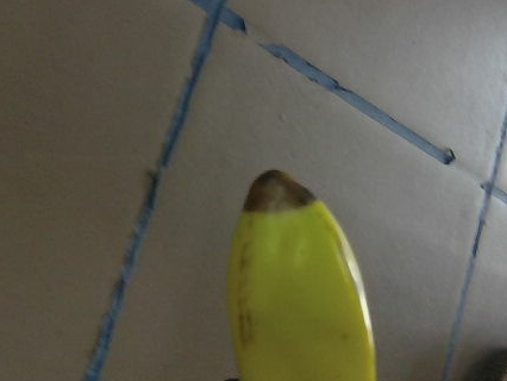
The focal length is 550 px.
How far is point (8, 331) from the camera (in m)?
0.284
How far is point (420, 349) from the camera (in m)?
0.535
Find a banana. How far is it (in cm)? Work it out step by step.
Location: (300, 316)
Edges: (228, 299), (359, 278)
Span in pixels = sqrt((359 - 228)^2 + (299 - 278)^2) = 133 px
Physical span ≈ 3.4 cm
Distance from the camera = focal length * physical span / span in pixels = 550 * 3.4 / 133 = 14.1 cm
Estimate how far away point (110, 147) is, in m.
0.313
